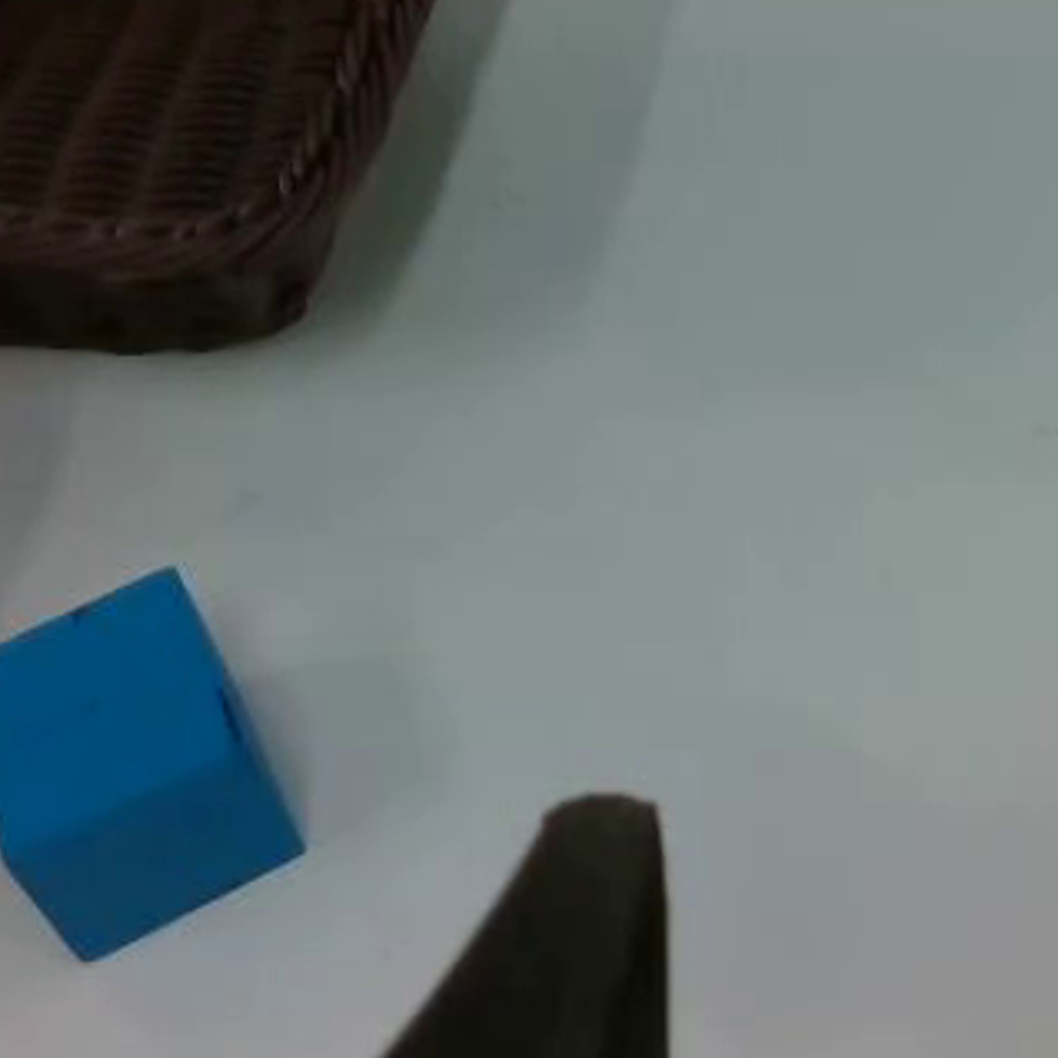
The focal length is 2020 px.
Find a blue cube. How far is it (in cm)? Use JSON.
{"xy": [118, 760], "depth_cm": 39.1}
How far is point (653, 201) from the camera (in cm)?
54.6
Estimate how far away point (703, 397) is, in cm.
50.0
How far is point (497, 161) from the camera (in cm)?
56.0
